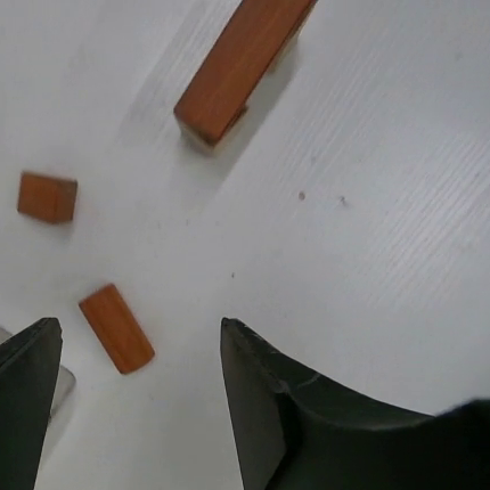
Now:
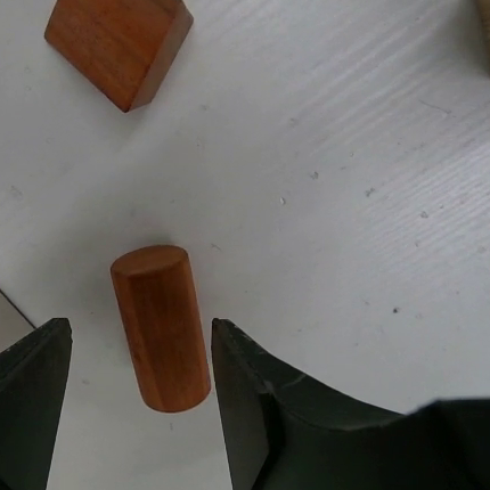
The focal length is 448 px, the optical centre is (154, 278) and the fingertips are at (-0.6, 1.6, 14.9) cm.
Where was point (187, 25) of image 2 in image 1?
[75, 185]
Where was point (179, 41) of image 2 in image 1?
[73, 192]
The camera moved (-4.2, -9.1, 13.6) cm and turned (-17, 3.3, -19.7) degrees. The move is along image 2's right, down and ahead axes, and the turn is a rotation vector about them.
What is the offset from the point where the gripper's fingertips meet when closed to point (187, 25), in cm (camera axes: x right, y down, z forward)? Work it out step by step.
Match in image 1: (75, 185)
Lens distortion: small
Without the rotation = (75, 185) rotated by (17, -3.3, 19.7) degrees = (103, 3)
Disparity in x = 103 − 187 = -84 px
Pixels from centre = 103 − 154 = -51 px
Depth = (focal length × move right − pixels from centre × move ahead) ÷ disparity = (448 × (-4.2) − (-51) × 13.6) ÷ (-84) = (-1881.6 − (-693.6)) ÷ (-84) = -1188 ÷ (-84) = 14.1 cm
Right of the camera = (x − centre x) × depth ÷ focal length = (187 − 154) × 14.1 ÷ 448 = 1.0 cm
Down from the camera = (y − centre y) × depth ÷ focal length = (25 − 278) × 14.1 ÷ 448 = -8.0 cm
From the fingertips = (right, down, depth) − fingertips = (1.0, -8.0, 14.1) − (-0.6, 1.6, 14.9) = (1.6, -9.6, -0.8) cm
Would closing now pinch that exact spot? no
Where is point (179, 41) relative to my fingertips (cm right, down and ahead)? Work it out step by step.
Match in image 1: (73, 192)
Lens distortion: small
Without the rotation = (73, 192) rotated by (17, -3.3, 19.7) degrees = (98, 10)
Disparity in x = 98 − 179 = -81 px
Pixels from centre = 98 − 154 = -56 px
Depth = (focal length × move right − pixels from centre × move ahead) ÷ disparity = (448 × (-4.2) − (-56) × 13.6) ÷ (-81) = (-1881.6 − (-761.6)) ÷ (-81) = -1120 ÷ (-81) = 13.8 cm
Right of the camera = (x − centre x) × depth ÷ focal length = (179 − 154) × 13.8 ÷ 448 = 0.8 cm
Down from the camera = (y − centre y) × depth ÷ focal length = (41 − 278) × 13.8 ÷ 448 = -7.3 cm
From the fingertips = (right, down, depth) − fingertips = (0.8, -7.3, 13.8) − (-0.6, 1.6, 14.9) = (1.4, -8.9, -1.1) cm
Would closing now pinch that exact spot? no
